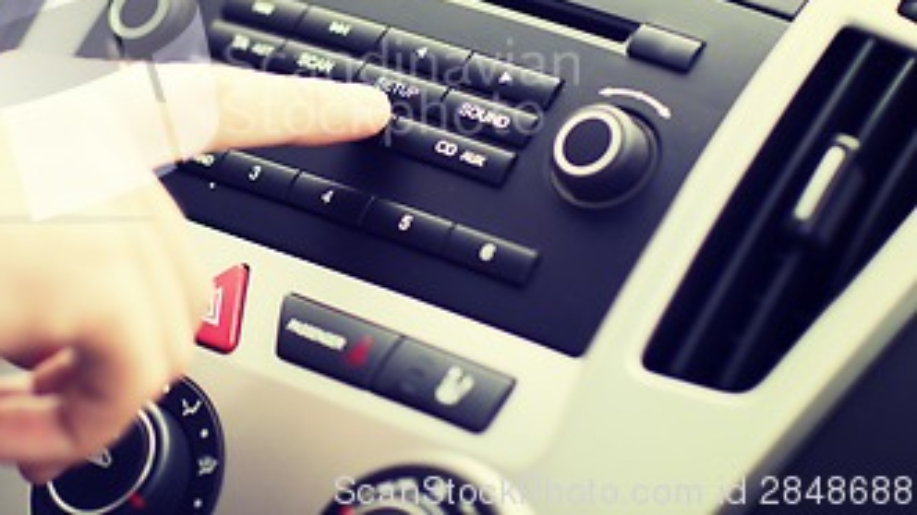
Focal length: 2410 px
What's the grasp width for the control knob cap @ column 602, row 156?
about 0.03 metres
Between the button panel row @ column 369, row 214 and the control knob cap @ column 602, row 156, what's the distance?
about 0.07 metres
distance camera the control knob cap @ column 602, row 156
about 0.69 metres
